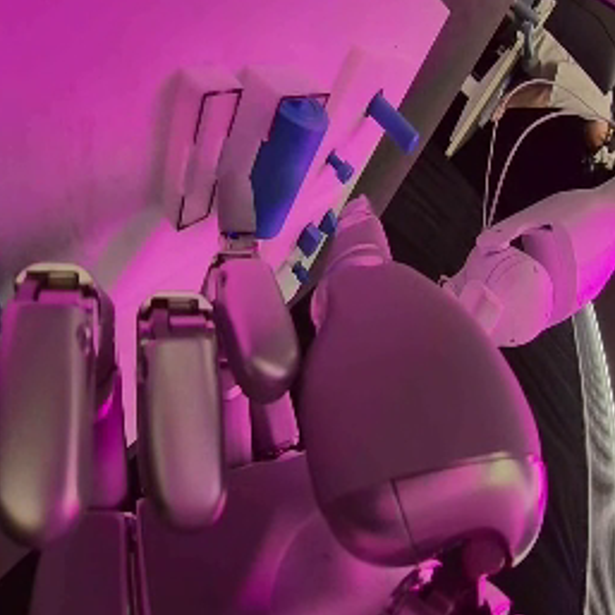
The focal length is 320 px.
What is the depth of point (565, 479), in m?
1.258
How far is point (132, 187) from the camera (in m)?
0.112
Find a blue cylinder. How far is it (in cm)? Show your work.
Pixel: (285, 156)
Opposite edges: (256, 155), (302, 176)
Size in pixels = √((302 - 256)² + (176 - 155)²) = 51 px
Actual size ≈ 2.2 cm
Depth = focal length × actual size / size in pixels = 320 × 2.2 / 51 = 13.8 cm
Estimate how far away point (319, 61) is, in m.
0.156
